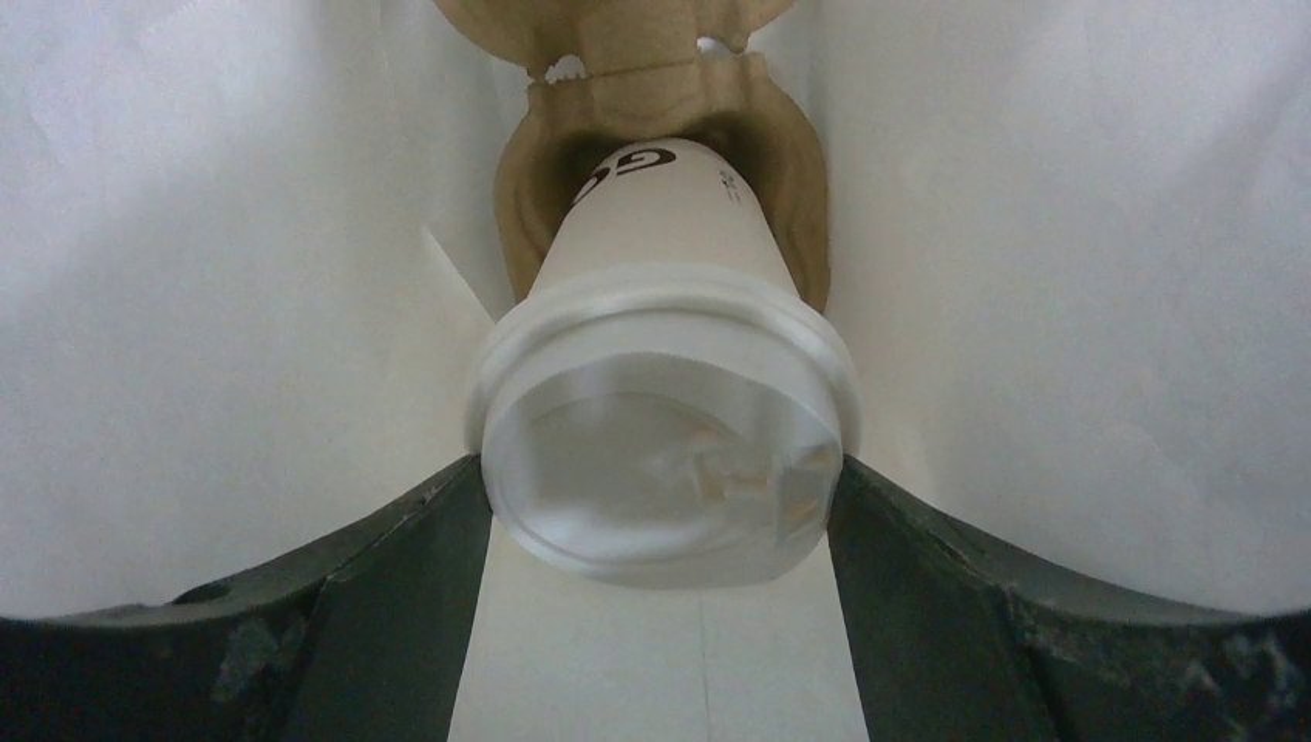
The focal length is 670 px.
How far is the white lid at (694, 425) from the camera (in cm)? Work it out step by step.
Actual size ≈ 7.9 cm
Opposite edges: (467, 425), (857, 425)
Size in pixels = 857 - 467 = 390 px
Distance from the camera = focal length × actual size / size in pixels = 670 × 7.9 / 390 = 13.6 cm
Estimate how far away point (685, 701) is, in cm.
35.5
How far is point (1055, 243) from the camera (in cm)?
25.4
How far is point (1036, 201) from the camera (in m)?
0.250
